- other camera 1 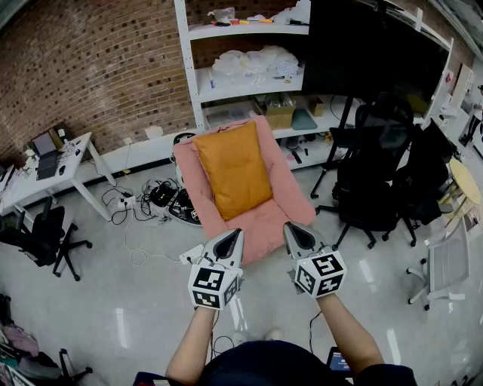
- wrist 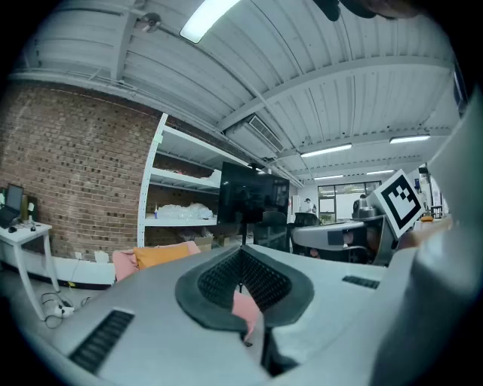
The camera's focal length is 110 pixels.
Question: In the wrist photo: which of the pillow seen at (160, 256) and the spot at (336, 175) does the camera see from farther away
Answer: the spot at (336, 175)

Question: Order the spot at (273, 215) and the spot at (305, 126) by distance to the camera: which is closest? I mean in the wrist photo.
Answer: the spot at (273, 215)

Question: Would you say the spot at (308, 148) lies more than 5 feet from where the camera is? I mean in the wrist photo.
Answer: yes

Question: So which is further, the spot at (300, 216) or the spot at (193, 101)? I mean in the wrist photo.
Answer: the spot at (193, 101)

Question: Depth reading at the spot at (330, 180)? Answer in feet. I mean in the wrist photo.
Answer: 17.0 feet

